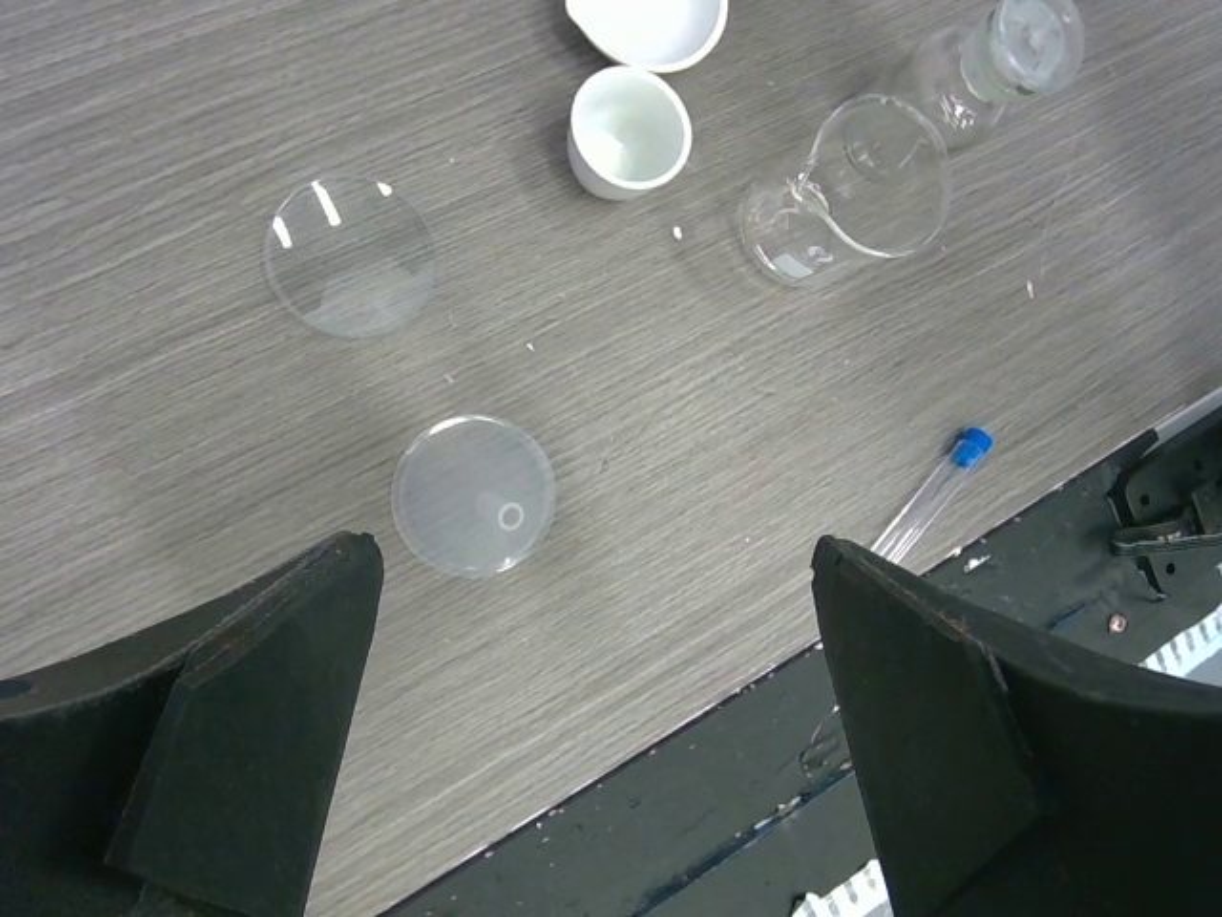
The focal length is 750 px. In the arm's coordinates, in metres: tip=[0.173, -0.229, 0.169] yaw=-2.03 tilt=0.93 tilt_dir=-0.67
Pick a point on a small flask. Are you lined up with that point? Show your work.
Small flask: pixel (1020, 52)
Spot straight below the gripper: (494, 519)
Error right in the picture ≈ 0.168 m
Error up in the picture ≈ 0.161 m
Picture right, in the arm's axes = (cos(yaw), sin(yaw)) = (cos(-2.03), sin(-2.03)) = (-0.443, -0.896)
Picture up, in the arm's axes = (-sin(yaw), cos(yaw)) = (0.896, -0.443)
Move = error right × picture right + error up × picture up = 0.168 × (-0.443, -0.896) + 0.161 × (0.896, -0.443) = (0.070, -0.222) m
Target = tip + move = (0.173, -0.229) + (0.070, -0.222) = (0.243, -0.451) m
Length of the move = √(0.070² + (-0.222)²) = 0.233 m
Lined up (within 0.02 m)? 0.233 ≥ 0.02, so no
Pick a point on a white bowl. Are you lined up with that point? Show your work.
White bowl: pixel (663, 37)
Spot straight below the gripper: (494, 519)
Error right in the picture ≈ 0.064 m
Error up in the picture ≈ 0.192 m
Picture right, in the arm's axes = (cos(yaw), sin(yaw)) = (cos(-2.03), sin(-2.03)) = (-0.443, -0.896)
Picture up, in the arm's axes = (-sin(yaw), cos(yaw)) = (0.896, -0.443)
Move = error right × picture right + error up × picture up = 0.064 × (-0.443, -0.896) + 0.192 × (0.896, -0.443) = (0.144, -0.142) m
Target = tip + move = (0.173, -0.229) + (0.144, -0.142) = (0.317, -0.371) m
Length of the move = √(0.144² + (-0.142)²) = 0.202 m
Lined up (within 0.02 m)? 0.202 ≥ 0.02, so no
